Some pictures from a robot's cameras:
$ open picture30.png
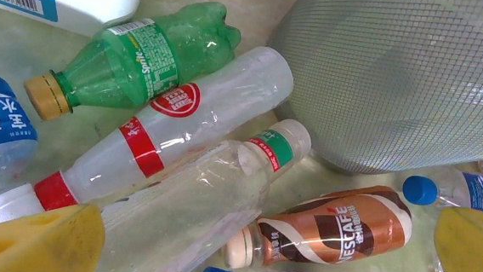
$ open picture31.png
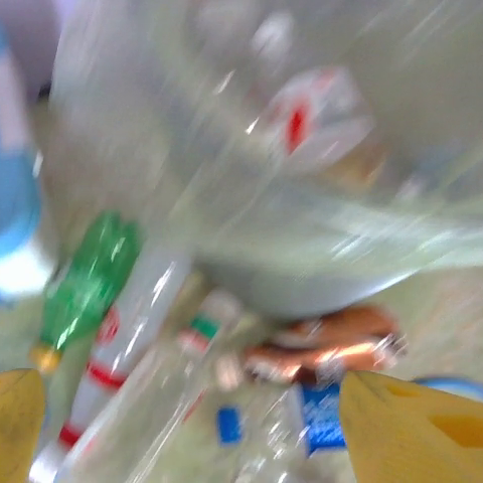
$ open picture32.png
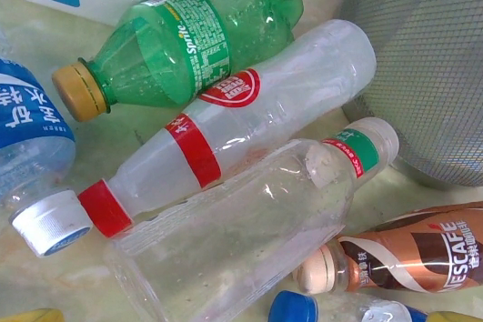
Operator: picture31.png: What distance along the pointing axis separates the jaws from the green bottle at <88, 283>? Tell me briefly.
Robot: 23.1 centimeters ahead.
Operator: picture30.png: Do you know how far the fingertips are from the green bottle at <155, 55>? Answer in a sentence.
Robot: That's about 17.5 centimeters.
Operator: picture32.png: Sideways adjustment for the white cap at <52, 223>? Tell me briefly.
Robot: 8.9 centimeters left.
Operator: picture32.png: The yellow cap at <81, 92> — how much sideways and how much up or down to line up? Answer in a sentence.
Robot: Adjust 8.6 centimeters left and 2.8 centimeters up.
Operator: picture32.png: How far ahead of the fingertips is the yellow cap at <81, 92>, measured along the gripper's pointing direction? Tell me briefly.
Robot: 11.9 centimeters in the pointing direction.
